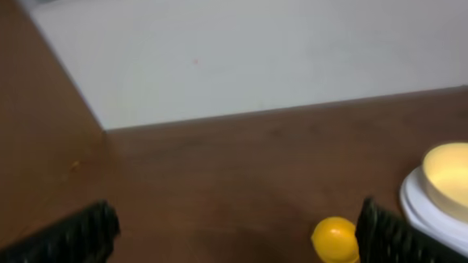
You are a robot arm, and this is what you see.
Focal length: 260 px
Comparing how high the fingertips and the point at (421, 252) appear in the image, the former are higher.
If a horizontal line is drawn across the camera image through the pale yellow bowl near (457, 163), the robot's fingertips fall below it.
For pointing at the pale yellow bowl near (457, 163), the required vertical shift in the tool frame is down.
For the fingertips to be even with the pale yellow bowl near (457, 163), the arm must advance 9.7 inches.
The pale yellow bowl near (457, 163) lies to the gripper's right.
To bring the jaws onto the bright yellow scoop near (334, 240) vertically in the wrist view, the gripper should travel 9.2 inches down.
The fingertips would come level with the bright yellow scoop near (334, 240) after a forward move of 7.3 inches.
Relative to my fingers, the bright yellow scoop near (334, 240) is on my right.
